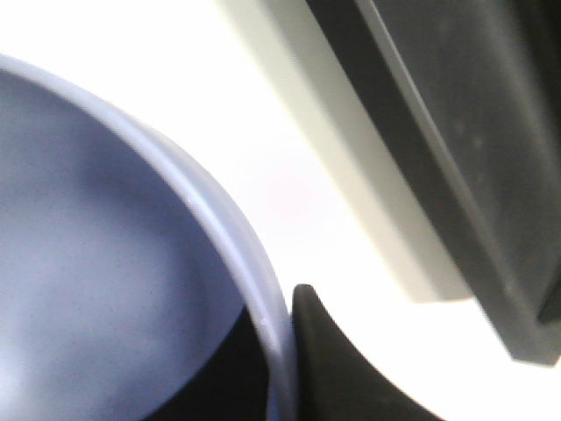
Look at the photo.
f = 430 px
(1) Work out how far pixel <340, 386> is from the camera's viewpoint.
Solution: 7.0 cm.
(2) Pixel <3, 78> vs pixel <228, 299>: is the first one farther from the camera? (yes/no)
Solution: No.
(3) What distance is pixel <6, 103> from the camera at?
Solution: 11.6 cm.
